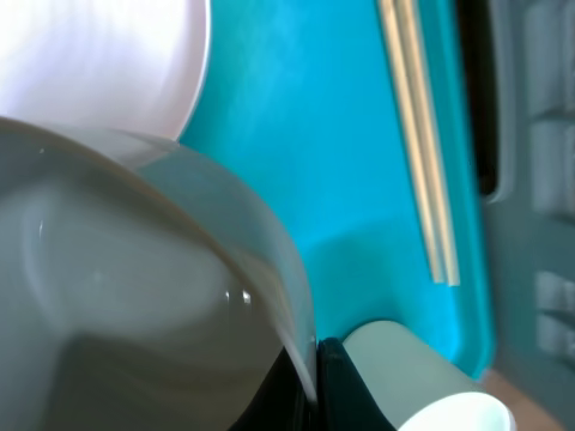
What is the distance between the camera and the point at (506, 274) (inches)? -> ~9.4 inches
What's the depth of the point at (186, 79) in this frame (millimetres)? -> ~175 millimetres
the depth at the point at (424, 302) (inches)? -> ~10.3 inches
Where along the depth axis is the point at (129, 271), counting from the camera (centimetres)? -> ~13.7 centimetres
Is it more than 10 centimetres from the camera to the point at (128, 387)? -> yes
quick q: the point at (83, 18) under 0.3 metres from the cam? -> yes
